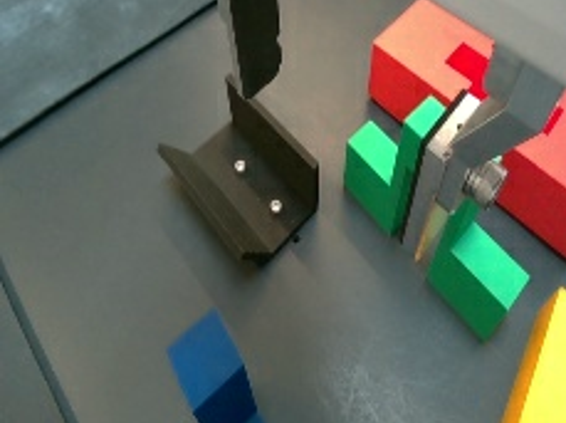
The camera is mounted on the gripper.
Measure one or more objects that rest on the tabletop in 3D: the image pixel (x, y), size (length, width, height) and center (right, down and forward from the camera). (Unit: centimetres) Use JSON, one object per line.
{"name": "green block", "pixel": [468, 268], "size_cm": [6.0, 3.3, 6.8], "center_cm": [14.7, 3.7, 28.1]}
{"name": "black metal bracket", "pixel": [255, 186], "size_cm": [12.0, 8.7, 4.5], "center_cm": [-3.9, -2.0, 35.0]}

